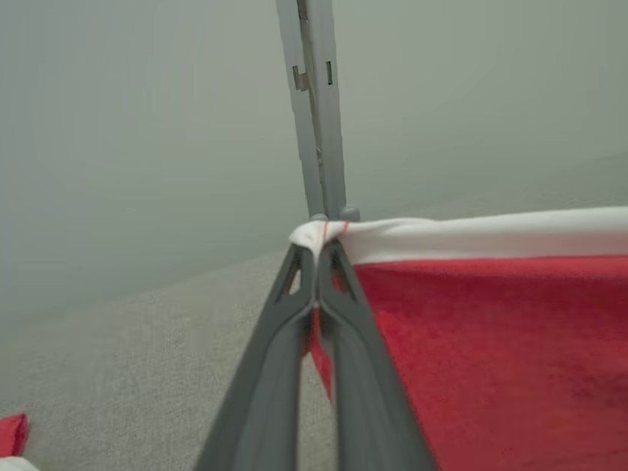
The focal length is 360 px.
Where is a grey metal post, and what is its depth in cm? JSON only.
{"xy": [317, 85], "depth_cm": 56.9}
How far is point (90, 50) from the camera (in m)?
0.453
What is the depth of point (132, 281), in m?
0.617
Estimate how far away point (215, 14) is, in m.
0.480
